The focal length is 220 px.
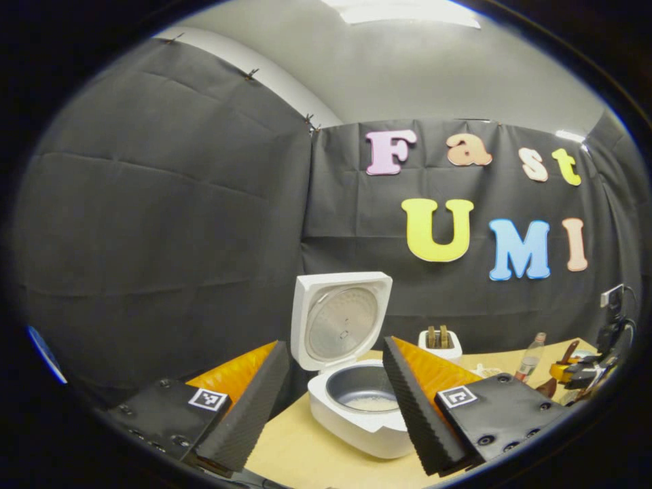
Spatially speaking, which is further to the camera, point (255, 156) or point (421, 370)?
point (255, 156)

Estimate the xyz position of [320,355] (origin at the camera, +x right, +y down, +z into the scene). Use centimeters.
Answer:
(-1.6, 28.8, 43.6)

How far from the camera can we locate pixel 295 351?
0.397 meters

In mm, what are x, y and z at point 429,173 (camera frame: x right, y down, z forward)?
(525, -418, 965)

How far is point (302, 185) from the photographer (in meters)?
1.156

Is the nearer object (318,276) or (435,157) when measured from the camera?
(318,276)

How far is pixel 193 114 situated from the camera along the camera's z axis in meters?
0.558

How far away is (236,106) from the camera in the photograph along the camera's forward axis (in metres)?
0.738

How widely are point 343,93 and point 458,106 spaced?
4.823 feet

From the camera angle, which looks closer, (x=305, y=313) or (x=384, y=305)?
(x=305, y=313)

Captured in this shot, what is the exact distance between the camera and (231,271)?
0.745 metres

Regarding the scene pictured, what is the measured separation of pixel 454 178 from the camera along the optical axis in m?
0.905

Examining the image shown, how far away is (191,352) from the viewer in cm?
53.8

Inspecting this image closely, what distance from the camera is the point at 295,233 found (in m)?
1.081

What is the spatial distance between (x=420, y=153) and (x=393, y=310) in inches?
36.68

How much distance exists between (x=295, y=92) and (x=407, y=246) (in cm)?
225.9

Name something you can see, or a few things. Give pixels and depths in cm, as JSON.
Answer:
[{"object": "little white rice", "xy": [375, 403], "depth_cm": 41.4}]

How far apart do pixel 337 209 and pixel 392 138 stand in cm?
59.2
